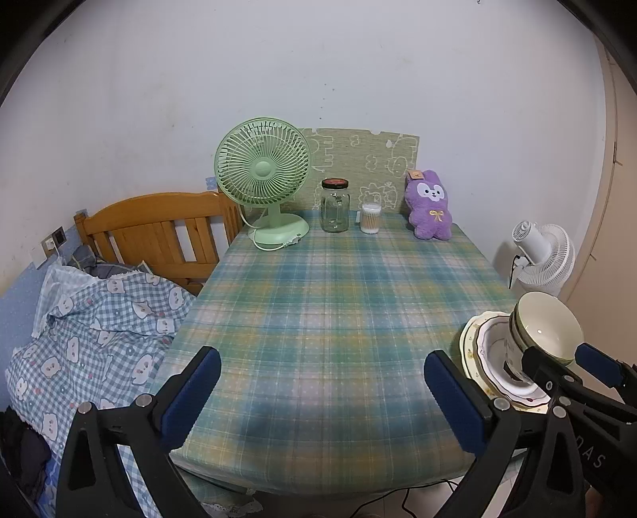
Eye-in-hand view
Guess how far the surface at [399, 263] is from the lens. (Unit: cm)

55.1 cm

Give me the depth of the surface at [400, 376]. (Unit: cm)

31.7 cm

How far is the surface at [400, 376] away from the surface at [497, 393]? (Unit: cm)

14.4 cm

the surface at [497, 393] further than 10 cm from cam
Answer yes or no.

yes

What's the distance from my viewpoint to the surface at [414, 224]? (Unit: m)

0.653 m

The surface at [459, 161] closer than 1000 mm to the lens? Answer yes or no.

yes

